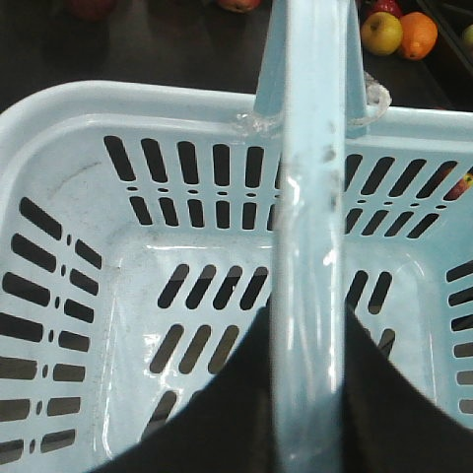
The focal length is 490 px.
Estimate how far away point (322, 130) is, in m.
0.105
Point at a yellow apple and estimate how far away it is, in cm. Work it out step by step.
Pixel: (381, 30)
Endpoints: (367, 19), (397, 49)
Apparent span = sqrt((397 - 367)**2 + (49 - 19)**2) = 42 px
Actual span ~ 8.8 cm
Depth = focal length * actual span / apparent span = 490 * 8.8 / 42 = 102.7 cm
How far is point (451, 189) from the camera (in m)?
0.293
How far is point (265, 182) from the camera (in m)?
0.271
